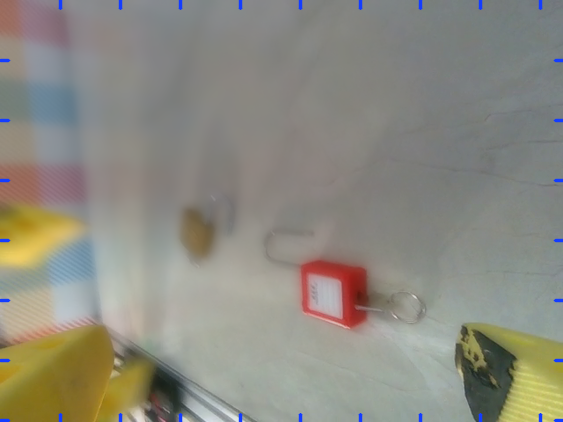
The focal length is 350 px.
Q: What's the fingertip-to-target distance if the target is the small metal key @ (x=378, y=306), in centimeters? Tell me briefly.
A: The Euclidean distance from the gripper fingertips to the small metal key @ (x=378, y=306) is 16.1 cm.
